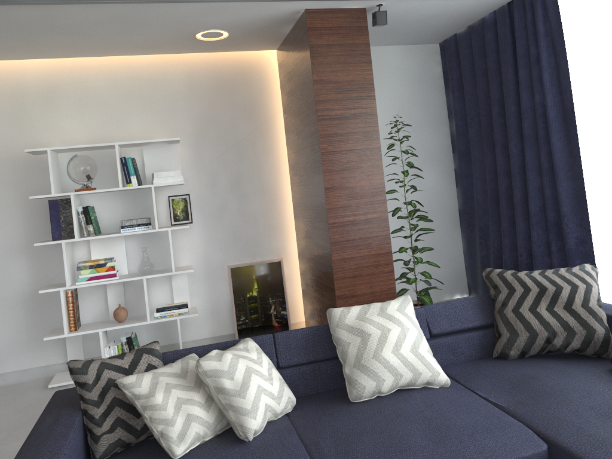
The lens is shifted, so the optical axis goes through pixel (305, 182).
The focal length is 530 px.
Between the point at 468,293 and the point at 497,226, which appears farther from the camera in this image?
the point at 468,293

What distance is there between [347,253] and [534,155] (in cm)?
161

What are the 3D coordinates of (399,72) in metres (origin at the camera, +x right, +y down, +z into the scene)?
(0.88, -1.04, 4.99)

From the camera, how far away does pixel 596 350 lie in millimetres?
2595

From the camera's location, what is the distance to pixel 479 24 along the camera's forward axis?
14.6 feet

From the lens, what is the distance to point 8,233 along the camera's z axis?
4226 mm

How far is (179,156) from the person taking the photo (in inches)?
179

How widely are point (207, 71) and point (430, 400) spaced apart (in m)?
3.36

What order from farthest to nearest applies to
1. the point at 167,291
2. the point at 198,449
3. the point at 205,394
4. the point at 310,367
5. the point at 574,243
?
the point at 167,291 → the point at 574,243 → the point at 310,367 → the point at 205,394 → the point at 198,449

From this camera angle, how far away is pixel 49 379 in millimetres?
4204

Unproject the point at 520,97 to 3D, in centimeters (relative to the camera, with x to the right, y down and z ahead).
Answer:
(162, -65, 400)

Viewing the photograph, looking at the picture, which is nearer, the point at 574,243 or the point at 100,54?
the point at 574,243

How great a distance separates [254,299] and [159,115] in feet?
5.92

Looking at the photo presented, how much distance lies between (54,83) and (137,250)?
153cm

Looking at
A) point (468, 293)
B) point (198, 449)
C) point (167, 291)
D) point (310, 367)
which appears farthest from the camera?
point (468, 293)

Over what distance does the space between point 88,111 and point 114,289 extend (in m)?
1.50

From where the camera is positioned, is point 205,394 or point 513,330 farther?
point 513,330

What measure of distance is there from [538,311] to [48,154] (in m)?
3.53

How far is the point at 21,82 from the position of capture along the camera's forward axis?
14.1 feet

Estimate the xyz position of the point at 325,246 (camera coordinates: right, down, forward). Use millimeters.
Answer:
(140, 462, 3800)

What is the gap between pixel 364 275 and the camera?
373 centimetres

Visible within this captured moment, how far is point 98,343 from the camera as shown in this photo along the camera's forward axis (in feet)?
14.3

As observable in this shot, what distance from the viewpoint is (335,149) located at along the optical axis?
12.2 ft
